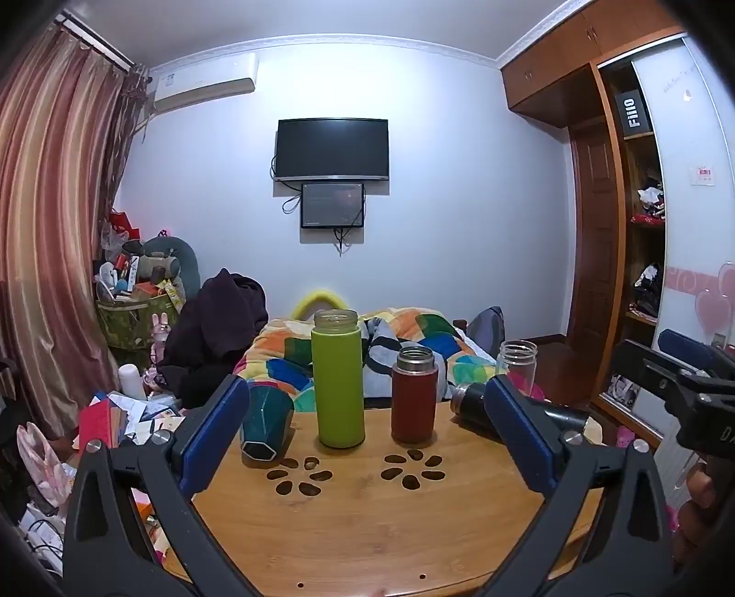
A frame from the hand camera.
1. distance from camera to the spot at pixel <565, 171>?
1.97 m
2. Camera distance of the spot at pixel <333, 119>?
1.61 m
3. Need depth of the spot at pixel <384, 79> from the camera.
1.64 m
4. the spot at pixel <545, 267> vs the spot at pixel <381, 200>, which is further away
The spot at pixel <545, 267>
